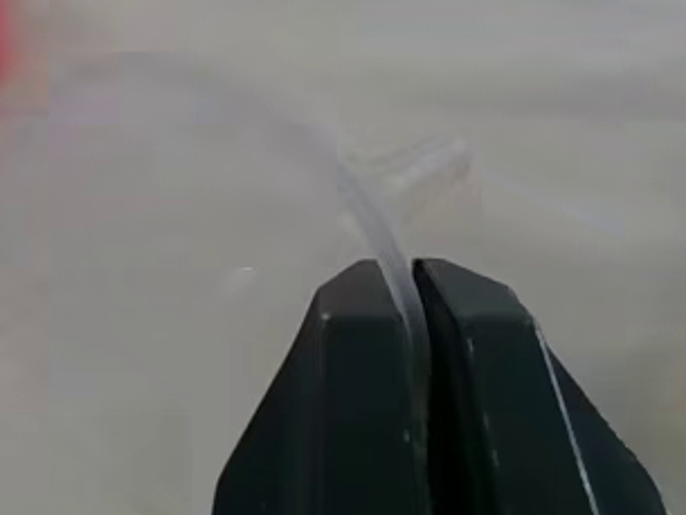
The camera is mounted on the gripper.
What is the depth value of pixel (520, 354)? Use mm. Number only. 73
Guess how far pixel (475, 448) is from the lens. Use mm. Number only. 65
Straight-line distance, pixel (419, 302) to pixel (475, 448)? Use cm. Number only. 2
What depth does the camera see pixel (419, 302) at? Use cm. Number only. 9
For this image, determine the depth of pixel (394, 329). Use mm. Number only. 75
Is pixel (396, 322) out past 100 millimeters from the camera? No
